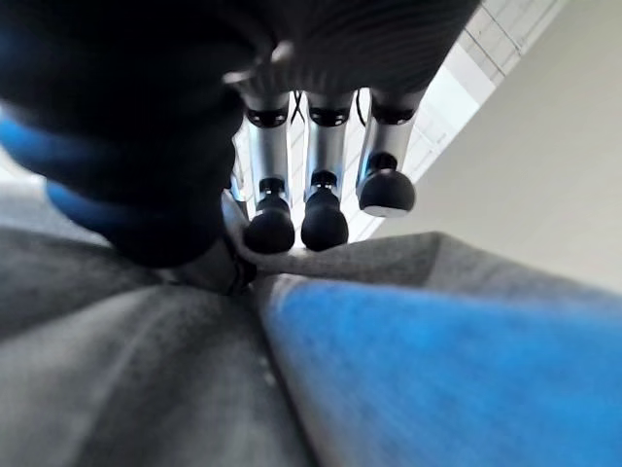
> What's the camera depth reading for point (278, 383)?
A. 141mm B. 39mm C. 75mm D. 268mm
C
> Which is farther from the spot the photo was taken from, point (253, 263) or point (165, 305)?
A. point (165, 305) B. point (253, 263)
B
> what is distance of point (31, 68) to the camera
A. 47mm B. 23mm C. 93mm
A
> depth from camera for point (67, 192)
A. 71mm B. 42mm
A
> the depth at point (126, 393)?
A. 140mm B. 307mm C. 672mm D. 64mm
D
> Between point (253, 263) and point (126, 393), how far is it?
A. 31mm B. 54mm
B
